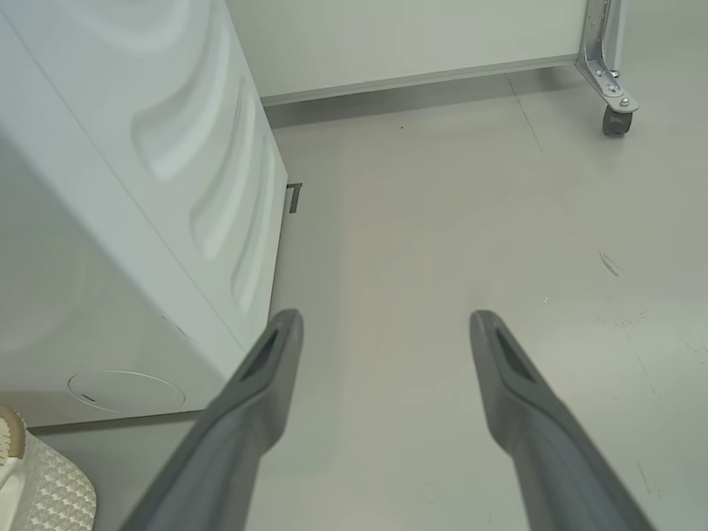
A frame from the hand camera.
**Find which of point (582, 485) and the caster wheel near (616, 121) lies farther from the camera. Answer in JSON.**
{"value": "caster wheel near (616, 121)"}

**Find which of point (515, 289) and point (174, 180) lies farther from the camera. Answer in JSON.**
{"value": "point (515, 289)"}

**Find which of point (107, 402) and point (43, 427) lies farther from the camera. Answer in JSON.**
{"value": "point (43, 427)"}

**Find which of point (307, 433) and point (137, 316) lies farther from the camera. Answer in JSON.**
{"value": "point (307, 433)"}

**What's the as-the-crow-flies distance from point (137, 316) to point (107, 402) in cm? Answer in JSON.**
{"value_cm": 17.6}

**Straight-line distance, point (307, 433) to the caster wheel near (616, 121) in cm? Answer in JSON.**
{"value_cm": 68.8}

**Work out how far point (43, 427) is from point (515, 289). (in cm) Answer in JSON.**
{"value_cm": 61.6}

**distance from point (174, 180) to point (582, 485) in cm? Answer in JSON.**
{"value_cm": 38.0}

